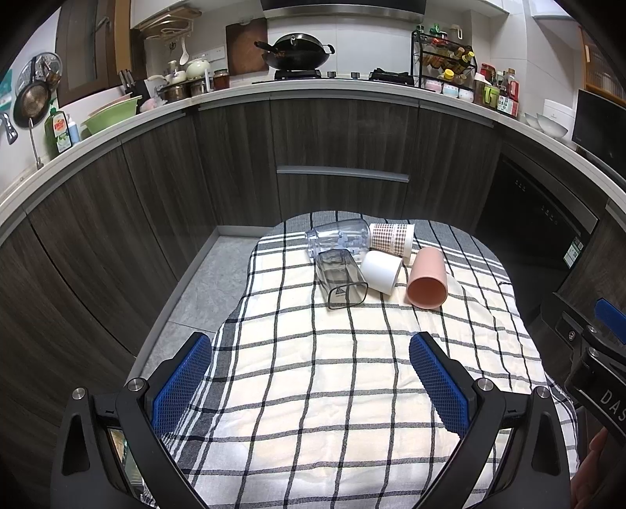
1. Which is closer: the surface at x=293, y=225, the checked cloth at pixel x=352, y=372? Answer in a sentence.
The closer one is the checked cloth at pixel x=352, y=372.
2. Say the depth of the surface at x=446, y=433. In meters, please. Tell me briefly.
0.226 m or so.
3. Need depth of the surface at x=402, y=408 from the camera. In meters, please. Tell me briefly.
Maybe 0.264 m.
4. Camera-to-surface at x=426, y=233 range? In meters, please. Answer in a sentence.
I'd estimate 0.547 m.
